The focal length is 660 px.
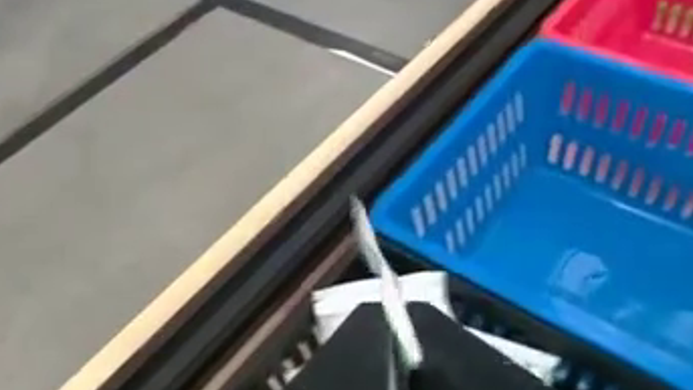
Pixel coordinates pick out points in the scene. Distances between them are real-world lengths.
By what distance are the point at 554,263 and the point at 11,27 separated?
2278mm

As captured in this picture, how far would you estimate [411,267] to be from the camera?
200 mm

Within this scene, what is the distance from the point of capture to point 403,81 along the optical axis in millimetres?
317

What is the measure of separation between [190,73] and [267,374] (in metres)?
1.76

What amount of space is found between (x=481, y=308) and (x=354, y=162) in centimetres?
11.2

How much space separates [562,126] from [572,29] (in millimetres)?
43

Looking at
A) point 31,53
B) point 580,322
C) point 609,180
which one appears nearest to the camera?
point 580,322

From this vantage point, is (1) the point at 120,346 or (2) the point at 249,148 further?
(2) the point at 249,148

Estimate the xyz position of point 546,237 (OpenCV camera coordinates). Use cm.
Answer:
(7.9, 1.7, 26.1)

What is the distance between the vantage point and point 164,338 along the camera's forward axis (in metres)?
0.23

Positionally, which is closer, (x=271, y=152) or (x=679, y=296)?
(x=679, y=296)

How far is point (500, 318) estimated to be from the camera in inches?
7.30

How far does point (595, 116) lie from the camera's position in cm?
25.9

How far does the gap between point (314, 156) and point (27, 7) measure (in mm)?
2257

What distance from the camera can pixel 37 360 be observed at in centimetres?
126.9

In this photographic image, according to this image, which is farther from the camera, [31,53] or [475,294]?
[31,53]

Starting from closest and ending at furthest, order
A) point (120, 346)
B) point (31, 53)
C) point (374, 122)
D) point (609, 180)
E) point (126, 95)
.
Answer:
1. point (120, 346)
2. point (609, 180)
3. point (374, 122)
4. point (126, 95)
5. point (31, 53)

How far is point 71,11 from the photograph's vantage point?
84.56 inches

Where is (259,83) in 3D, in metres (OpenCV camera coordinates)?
(-0.235, -0.298, 1.780)

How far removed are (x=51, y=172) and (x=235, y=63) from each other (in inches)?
22.63

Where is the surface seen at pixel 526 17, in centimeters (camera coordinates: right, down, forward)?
(9.3, -9.1, 34.2)

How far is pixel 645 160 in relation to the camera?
25.5 centimetres

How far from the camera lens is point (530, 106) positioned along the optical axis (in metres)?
0.26
